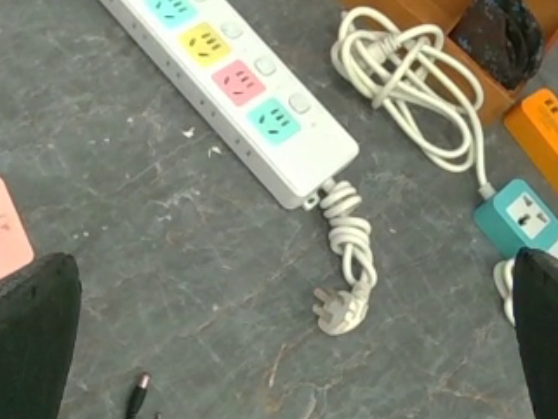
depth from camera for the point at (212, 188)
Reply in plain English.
The depth of the point at (212, 188) is 57.7 cm.
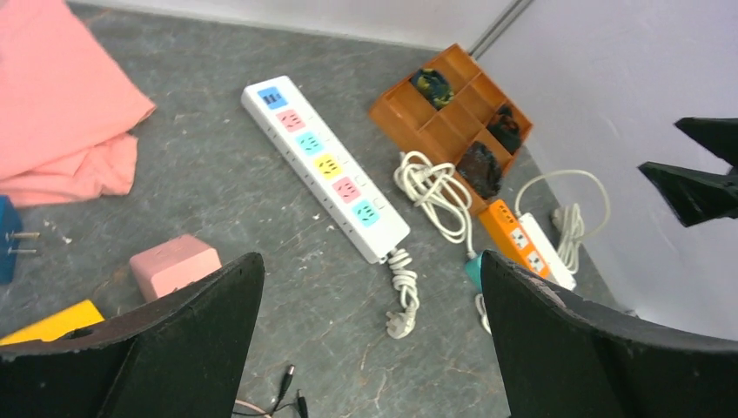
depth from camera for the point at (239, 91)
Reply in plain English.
The depth of the point at (239, 91) is 54.2 cm.
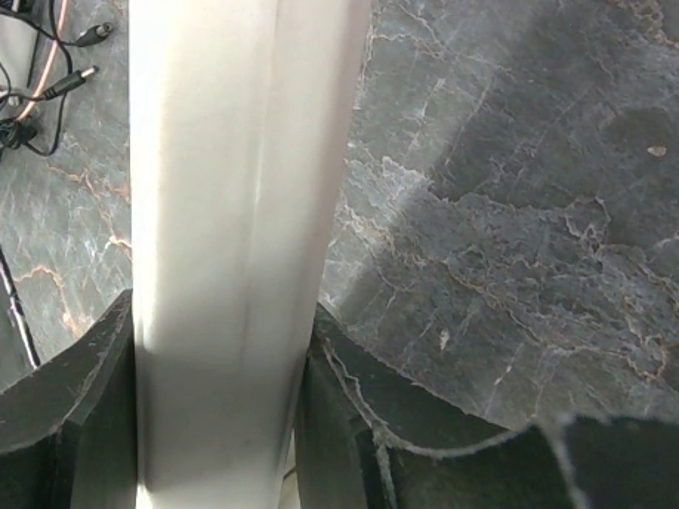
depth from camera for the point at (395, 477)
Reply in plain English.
The depth of the point at (395, 477) is 5.9 cm.
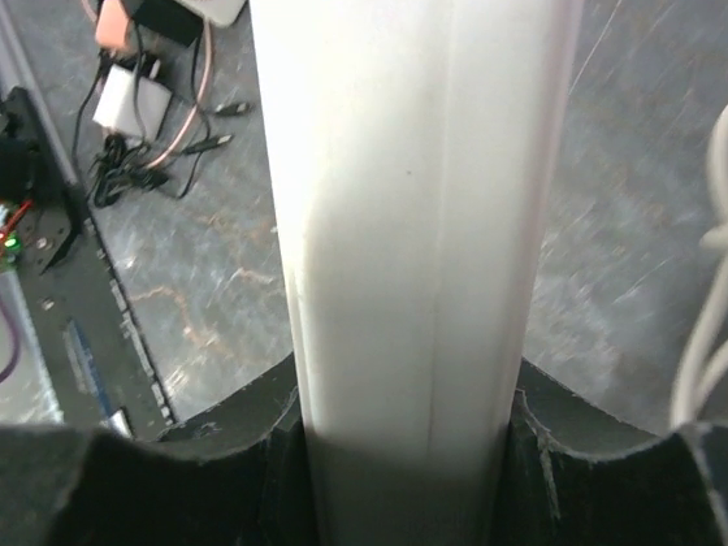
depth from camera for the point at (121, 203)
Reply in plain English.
The depth of the point at (121, 203) is 47.2 cm.
